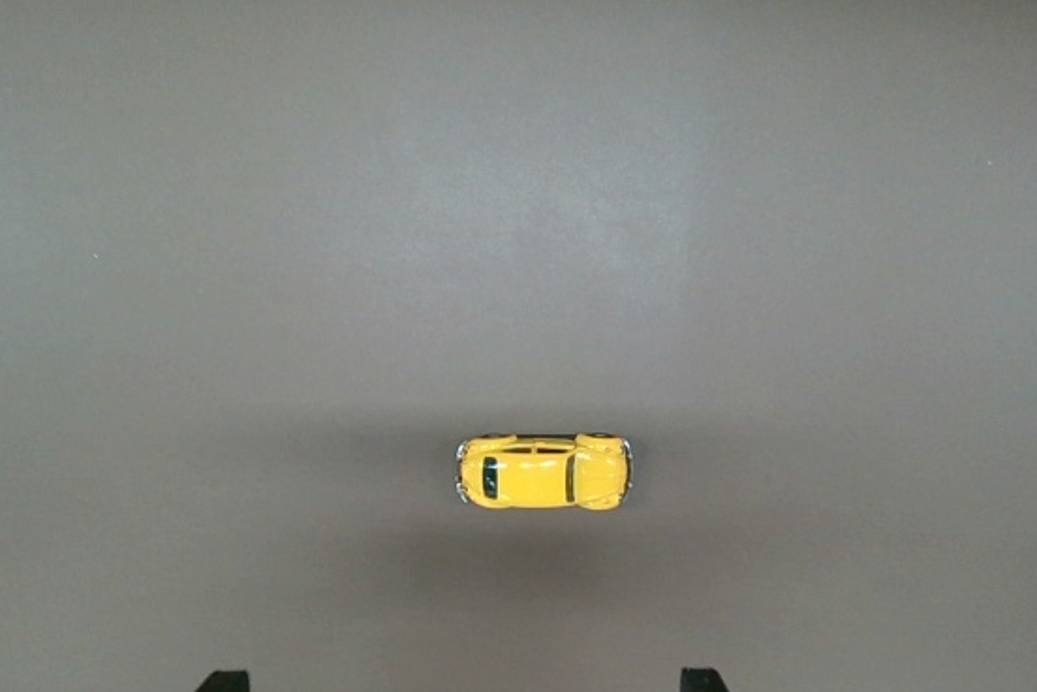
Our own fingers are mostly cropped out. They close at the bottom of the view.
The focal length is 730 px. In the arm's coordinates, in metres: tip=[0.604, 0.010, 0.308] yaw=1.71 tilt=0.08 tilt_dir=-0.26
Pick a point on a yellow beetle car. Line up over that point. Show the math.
Yellow beetle car: pixel (504, 471)
Going straight down, the gripper lands at: (510, 438)
Error right in the image ≈ -0.003 m
Error up in the image ≈ -0.018 m
Image right, in the arm's axes = (cos(yaw), sin(yaw)) = (cos(1.71), sin(1.71)) = (-0.139, 0.990)
Image up, in the arm's axes = (-sin(yaw), cos(yaw)) = (-0.990, -0.139)
Move = error right × image right + error up × image up = -0.003 × (-0.139, 0.990) + (-0.018) × (-0.990, -0.139) = (0.018, 0.000) m
New position = tip + move = (0.604, 0.010) + (0.018, 0.000) = (0.622, 0.010) m
Distance to move = √(0.018² + 0.000²) = 0.018 m
Lined up before the move (within 0.02 m)? 0.018 < 0.02, so yes
